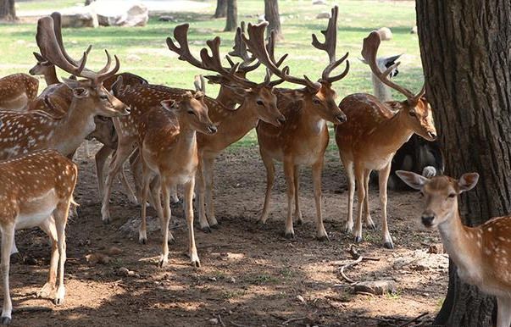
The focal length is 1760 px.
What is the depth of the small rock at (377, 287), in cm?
1332.5
